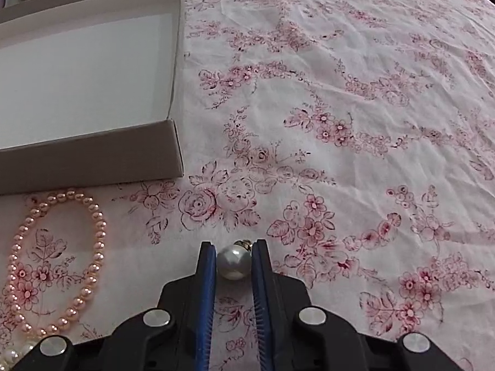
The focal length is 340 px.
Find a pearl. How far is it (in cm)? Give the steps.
Position in the image: (233, 260)
Endpoints: (234, 244), (234, 280)
Size in the image = 280 − 244 = 36 px
True size ≈ 1.4 cm
Distance from the camera = focal length × true size / size in the image = 340 × 1.4 / 36 = 13.2 cm
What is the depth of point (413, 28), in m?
0.26
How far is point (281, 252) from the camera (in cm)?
13.2
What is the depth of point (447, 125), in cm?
17.7
